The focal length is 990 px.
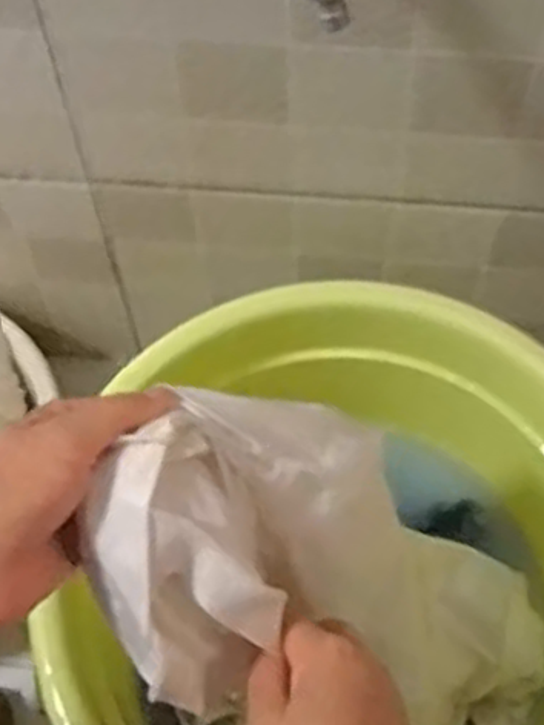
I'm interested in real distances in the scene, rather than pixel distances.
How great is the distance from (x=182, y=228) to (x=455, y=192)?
21.5 centimetres

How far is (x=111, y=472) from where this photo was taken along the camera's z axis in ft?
1.354

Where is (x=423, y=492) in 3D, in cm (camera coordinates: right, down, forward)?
(11.1, 9.5, 73.7)

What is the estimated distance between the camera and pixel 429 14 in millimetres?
560

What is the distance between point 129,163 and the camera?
0.714 meters

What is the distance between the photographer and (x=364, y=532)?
0.590m

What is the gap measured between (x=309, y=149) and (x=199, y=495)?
32.1 cm

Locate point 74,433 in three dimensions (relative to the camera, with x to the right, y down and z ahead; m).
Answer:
(-0.080, 0.029, 0.405)

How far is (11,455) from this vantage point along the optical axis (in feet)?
1.311

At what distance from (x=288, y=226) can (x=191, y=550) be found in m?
0.378

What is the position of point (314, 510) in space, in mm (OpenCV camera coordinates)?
(20, 70, 478)

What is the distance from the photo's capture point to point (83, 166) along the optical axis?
0.725 meters

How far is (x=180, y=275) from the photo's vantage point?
32.61 inches

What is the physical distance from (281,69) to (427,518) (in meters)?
0.337

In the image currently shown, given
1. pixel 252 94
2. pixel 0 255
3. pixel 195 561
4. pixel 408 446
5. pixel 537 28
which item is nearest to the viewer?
pixel 195 561

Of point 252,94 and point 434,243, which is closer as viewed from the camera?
point 252,94

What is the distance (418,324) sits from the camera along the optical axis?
0.633 m

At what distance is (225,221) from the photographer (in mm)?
757

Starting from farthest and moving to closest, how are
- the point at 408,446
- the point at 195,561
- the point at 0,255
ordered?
the point at 0,255
the point at 408,446
the point at 195,561

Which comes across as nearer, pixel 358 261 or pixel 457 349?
pixel 457 349

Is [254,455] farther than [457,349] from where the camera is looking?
No

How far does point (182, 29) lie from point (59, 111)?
0.126 metres

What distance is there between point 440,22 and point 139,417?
303 mm
